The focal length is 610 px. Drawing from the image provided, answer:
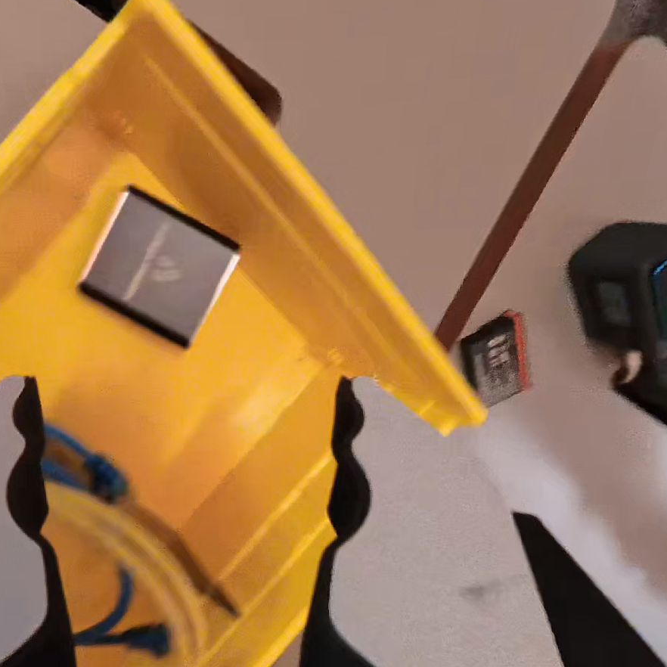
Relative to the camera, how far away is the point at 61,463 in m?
0.230

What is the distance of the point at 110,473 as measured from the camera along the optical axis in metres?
0.232

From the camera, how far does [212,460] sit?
12.91 inches

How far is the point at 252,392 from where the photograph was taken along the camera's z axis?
0.334 meters

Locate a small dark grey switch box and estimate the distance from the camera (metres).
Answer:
(158, 266), 0.279 metres

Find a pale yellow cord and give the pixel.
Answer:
(169, 597)

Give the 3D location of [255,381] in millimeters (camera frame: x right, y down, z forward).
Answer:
(-47, 29, 334)

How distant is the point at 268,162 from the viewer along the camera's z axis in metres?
0.212

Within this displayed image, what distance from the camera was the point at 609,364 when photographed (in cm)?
50.4

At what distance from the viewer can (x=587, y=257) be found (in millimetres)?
445

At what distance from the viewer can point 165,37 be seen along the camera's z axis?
183 mm
